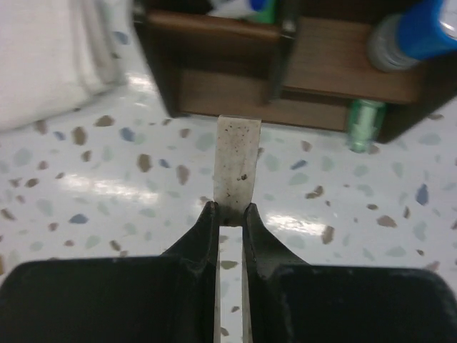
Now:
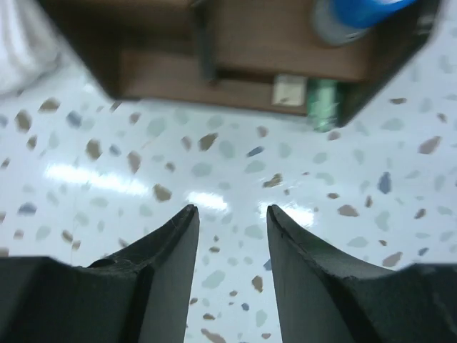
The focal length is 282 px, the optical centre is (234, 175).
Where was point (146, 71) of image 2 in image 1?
[206, 90]
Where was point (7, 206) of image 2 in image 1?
[59, 217]
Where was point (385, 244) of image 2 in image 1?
[422, 253]
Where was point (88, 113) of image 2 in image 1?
[141, 129]
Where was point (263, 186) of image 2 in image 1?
[306, 197]
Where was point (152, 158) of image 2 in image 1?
[200, 171]
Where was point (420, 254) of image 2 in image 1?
[455, 263]
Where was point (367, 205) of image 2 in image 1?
[405, 216]
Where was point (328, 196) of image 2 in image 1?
[367, 207]
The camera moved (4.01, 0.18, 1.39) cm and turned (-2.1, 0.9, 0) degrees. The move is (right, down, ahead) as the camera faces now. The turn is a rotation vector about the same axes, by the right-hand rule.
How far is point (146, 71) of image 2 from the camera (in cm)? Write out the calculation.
Match in image 1: (206, 90)
Lens distortion: small
Without the rotation = (206, 90) rotated by (2.1, -0.9, 0) degrees = (201, 78)
Parallax in x = 201 - 146 = 55 px
Pixels from centre = 201 - 234 = -33 px
Depth = (focal length * move right - pixels from centre * move ahead) / parallax = (282 * 4.01 - (-33) * 1.39) / 55 = (1130.82 - (-45.87)) / 55 = 1176.69 / 55 = 21.4 cm
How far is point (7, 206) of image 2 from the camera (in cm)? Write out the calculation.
Match in image 1: (59, 217)
Lens distortion: small
Without the rotation = (59, 217) rotated by (2.1, -0.9, 0) degrees = (54, 207)
Parallax in x = 54 - 7 = 47 px
Pixels from centre = 54 - 234 = -180 px
Depth = (focal length * move right - pixels from centre * move ahead) / parallax = (282 * 4.01 - (-180) * 1.39) / 47 = (1130.82 - (-250.2)) / 47 = 1381.02 / 47 = 29.4 cm
